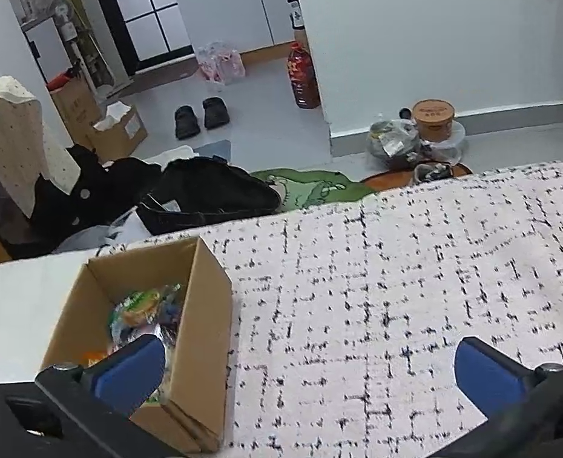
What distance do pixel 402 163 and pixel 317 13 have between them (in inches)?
21.72

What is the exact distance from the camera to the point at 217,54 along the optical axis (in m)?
2.344

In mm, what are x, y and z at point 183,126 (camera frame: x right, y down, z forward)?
(-450, -465, 2005)

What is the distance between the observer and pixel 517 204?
466mm

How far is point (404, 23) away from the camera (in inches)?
50.95

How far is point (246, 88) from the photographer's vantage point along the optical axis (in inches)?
90.53

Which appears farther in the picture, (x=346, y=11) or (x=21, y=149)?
(x=346, y=11)

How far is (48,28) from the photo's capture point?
98.01 inches

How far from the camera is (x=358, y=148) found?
1.553 metres

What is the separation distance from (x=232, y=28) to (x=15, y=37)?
132.5 centimetres

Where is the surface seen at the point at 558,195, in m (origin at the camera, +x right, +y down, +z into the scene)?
(0.330, -0.040, 0.468)

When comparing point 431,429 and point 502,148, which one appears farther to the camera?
point 502,148

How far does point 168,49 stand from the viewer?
10.143 feet

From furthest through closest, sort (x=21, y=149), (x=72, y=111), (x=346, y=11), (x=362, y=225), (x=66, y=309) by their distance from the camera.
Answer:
(x=72, y=111) > (x=346, y=11) > (x=21, y=149) > (x=362, y=225) > (x=66, y=309)

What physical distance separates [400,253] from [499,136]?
1179mm

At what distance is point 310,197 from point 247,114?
0.787 m

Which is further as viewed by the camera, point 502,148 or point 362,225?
point 502,148

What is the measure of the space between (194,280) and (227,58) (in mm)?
2197

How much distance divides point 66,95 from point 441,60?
5.227ft

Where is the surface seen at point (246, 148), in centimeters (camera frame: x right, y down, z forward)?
(-14.4, -32.3, 180.7)

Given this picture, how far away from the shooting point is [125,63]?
315.3 centimetres

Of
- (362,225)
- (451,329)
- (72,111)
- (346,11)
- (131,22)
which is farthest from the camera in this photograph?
(131,22)

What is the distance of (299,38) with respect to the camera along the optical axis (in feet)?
5.780
